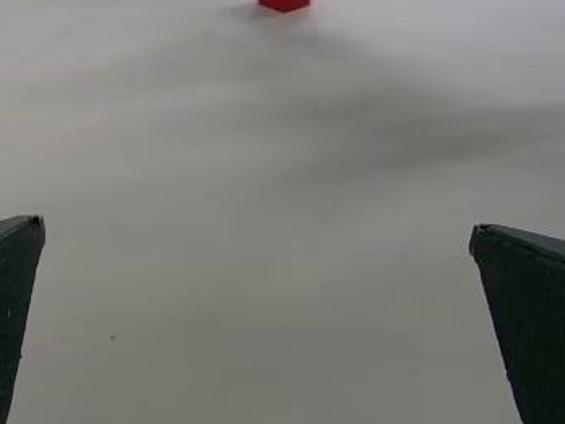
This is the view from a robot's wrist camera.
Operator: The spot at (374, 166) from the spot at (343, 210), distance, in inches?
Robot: 1.7 in.
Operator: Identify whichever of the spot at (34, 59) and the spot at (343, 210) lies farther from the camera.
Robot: The spot at (34, 59).
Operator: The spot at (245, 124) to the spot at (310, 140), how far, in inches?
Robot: 1.6 in.
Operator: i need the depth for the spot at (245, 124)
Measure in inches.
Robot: 14.6 in.
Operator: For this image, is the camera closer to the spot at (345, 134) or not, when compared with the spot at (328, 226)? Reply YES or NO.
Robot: NO.
